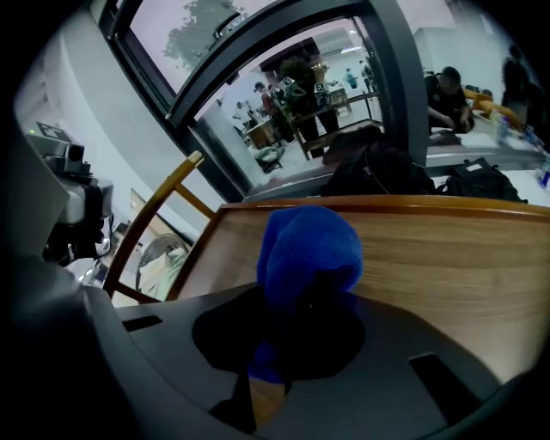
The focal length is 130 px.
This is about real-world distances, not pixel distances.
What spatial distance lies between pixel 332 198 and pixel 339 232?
2.28 inches

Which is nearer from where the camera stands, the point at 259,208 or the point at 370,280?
the point at 370,280

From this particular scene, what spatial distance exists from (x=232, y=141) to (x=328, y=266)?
99.5 centimetres

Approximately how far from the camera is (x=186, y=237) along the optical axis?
84.0cm

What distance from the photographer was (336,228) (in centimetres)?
8.5

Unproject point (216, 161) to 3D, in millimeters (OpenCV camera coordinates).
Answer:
(-375, -348, 694)

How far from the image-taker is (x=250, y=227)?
0.198 m

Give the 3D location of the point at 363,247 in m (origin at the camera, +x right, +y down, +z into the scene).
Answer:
(0.071, 0.024, 0.098)

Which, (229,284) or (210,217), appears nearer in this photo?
(229,284)

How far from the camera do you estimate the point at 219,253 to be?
0.200 meters

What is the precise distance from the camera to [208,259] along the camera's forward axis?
0.207 meters

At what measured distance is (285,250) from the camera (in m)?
0.082

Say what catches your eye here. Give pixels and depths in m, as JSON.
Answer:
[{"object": "black bag", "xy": [378, 176], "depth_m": 0.327}, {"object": "bunched blue cloth", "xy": [309, 249], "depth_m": 0.078}]

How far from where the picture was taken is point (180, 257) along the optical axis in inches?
25.53

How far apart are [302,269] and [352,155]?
46.5 cm

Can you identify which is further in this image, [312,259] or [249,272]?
[249,272]

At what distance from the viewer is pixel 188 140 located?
1.774 feet

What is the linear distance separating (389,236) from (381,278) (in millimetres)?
35
